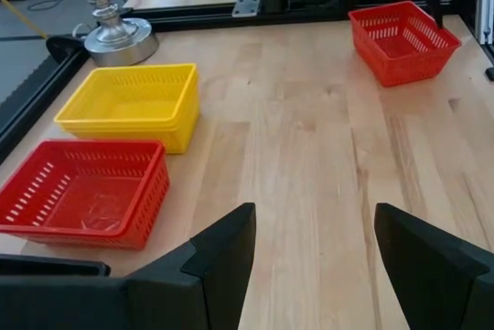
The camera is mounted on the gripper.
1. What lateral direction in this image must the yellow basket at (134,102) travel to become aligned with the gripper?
right
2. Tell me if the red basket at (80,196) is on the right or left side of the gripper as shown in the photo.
left
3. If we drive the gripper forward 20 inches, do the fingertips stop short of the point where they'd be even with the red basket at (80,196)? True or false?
false
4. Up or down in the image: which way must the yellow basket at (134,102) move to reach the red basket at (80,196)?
down
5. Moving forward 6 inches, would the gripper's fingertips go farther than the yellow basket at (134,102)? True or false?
false
